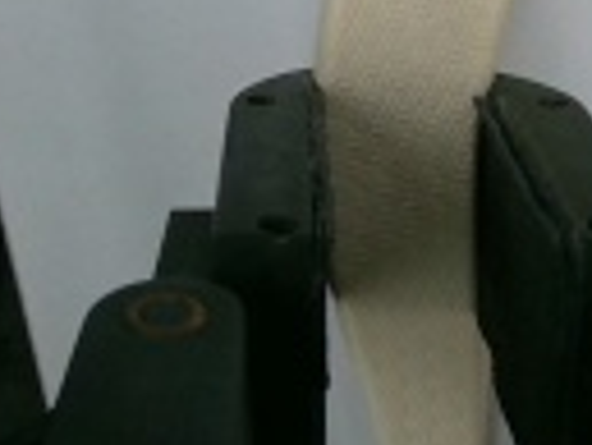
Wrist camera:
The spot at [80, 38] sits one hundred twenty-seven millimetres from the camera.
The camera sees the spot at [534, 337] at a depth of seventy-nine millimetres.
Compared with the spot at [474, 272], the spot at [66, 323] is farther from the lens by forty millimetres.
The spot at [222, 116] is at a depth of one hundred twenty-seven millimetres.
